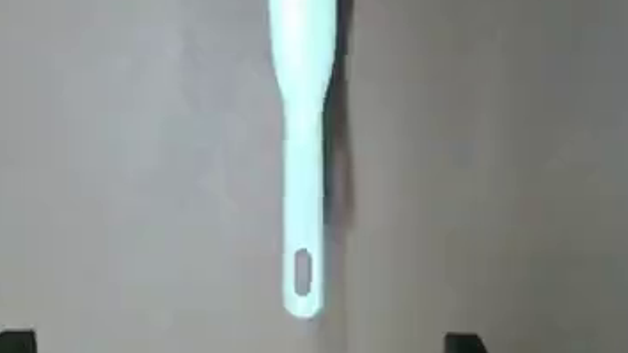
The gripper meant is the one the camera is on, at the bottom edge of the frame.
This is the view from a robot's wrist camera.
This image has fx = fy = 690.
- gap fingertips the brush @ column 300, row 68: 0.262 meters.
